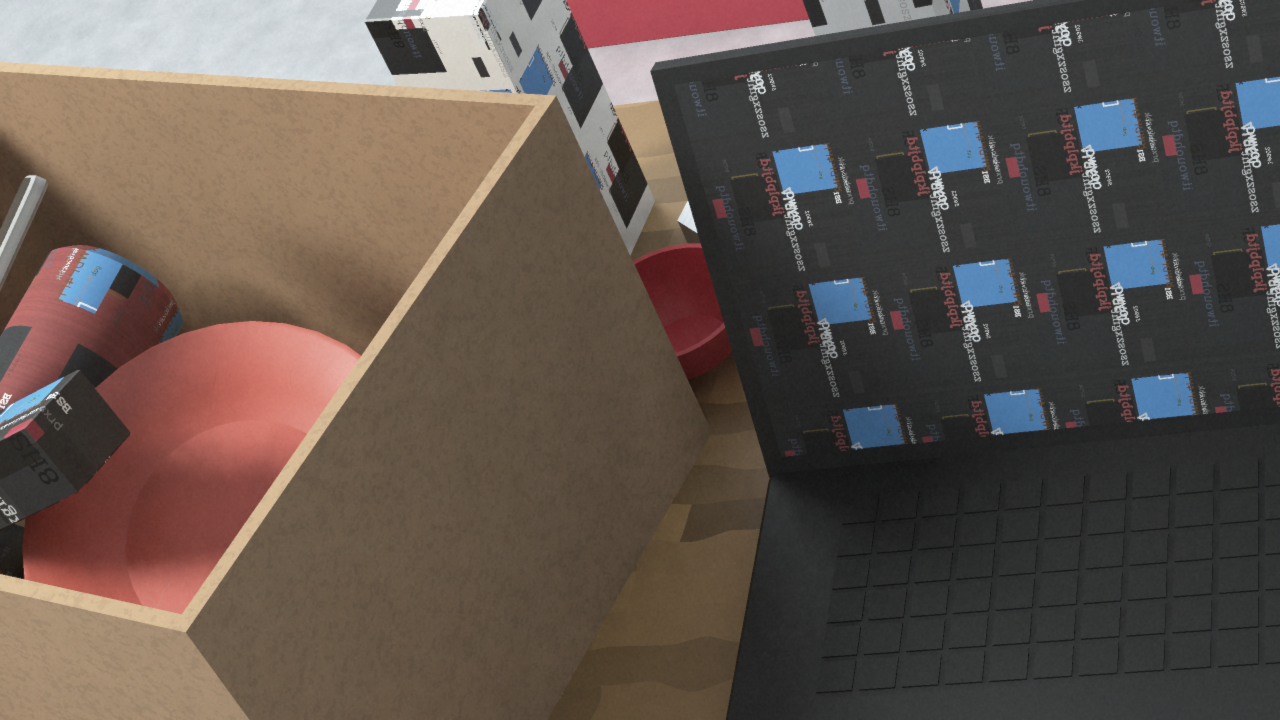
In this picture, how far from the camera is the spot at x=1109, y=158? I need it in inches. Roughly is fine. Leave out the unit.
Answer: 41
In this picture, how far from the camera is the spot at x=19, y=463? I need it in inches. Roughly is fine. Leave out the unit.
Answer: 42
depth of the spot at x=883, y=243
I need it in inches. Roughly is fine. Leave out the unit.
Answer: 43
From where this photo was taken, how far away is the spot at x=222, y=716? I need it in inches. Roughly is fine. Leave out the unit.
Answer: 37
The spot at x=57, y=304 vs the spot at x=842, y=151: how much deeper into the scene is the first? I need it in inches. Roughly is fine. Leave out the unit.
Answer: 6
